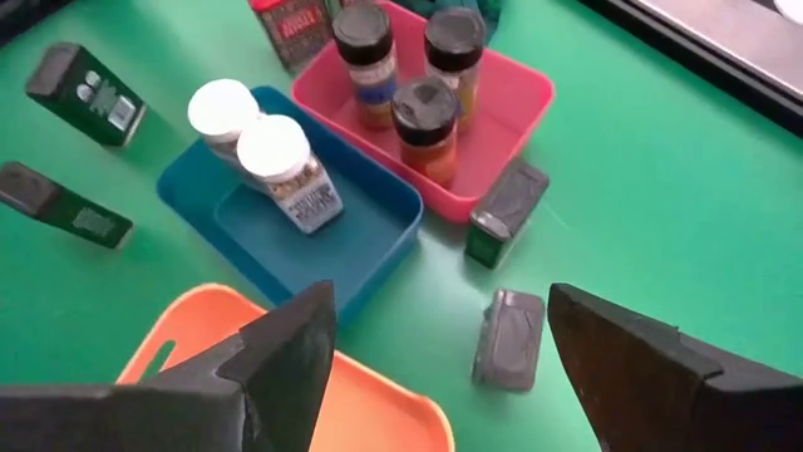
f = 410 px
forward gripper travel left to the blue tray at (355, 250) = 22 cm
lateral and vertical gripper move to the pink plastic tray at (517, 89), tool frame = right 8 cm; up 5 cm
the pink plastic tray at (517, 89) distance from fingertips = 28 cm
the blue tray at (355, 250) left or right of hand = left
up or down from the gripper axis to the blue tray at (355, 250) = down
